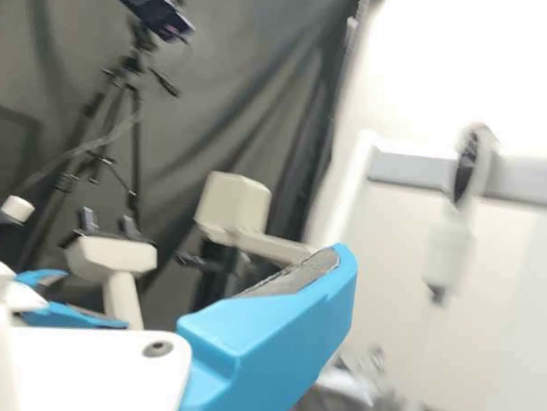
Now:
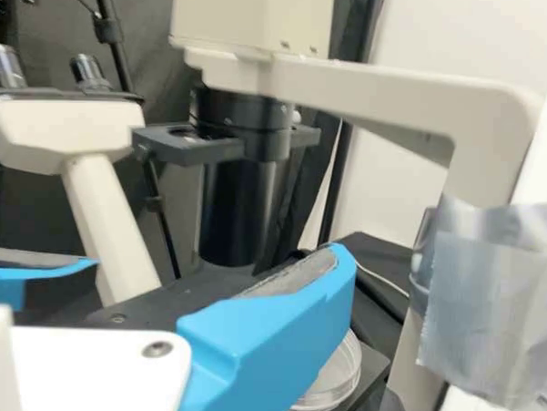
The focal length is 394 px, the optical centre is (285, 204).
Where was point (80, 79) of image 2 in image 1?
[122, 230]
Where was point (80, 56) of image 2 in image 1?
[126, 217]
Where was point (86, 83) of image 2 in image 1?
[128, 232]
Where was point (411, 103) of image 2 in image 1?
[284, 252]
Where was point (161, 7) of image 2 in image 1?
[167, 187]
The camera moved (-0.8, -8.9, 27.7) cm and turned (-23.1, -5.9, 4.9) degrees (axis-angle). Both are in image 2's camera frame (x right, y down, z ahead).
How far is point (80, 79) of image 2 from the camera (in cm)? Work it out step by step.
In image 1: (122, 230)
Lens distortion: small
Corrected for the turn = (122, 230) rotated by (23.1, 5.9, -4.9) degrees = (157, 81)
Disparity in x = 157 - 80 = 77 px
Pixels from centre = 157 - 285 = -128 px
Depth = (focal length · move right - pixels from centre · move ahead) / disparity = (394 · (-0.8) - (-128) · 27.7) / 77 = (-315.2 - (-3545.6)) / 77 = 3230.4 / 77 = 42.0 cm
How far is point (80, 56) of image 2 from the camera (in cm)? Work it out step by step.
In image 1: (126, 217)
Lens distortion: small
Corrected for the turn = (126, 217) rotated by (23.1, 5.9, -4.9) degrees = (158, 67)
Disparity in x = 158 - 80 = 78 px
Pixels from centre = 158 - 285 = -127 px
Depth = (focal length · move right - pixels from centre · move ahead) / disparity = (394 · (-0.8) - (-127) · 27.7) / 78 = (-315.2 - (-3517.9)) / 78 = 3202.7 / 78 = 41.1 cm
